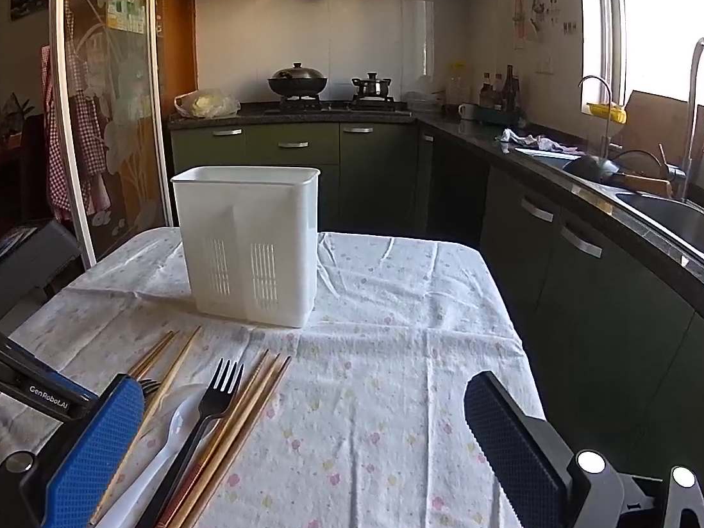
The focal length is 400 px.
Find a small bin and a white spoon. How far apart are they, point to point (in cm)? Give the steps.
Small bin: pixel (246, 220), depth: about 37.3 cm
White spoon: pixel (115, 517), depth: about 21.1 cm
Offset in the image plane: about 23.1 cm
Depth offset = 37.3 - 21.1 = 16.2 cm
Distance = sqrt(offset in the image plane^2 + depth offset^2) = sqrt(23.1^2 + 16.2^2) = 28.2 cm
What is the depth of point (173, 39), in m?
1.875
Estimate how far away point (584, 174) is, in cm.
80.4
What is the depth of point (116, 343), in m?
0.399
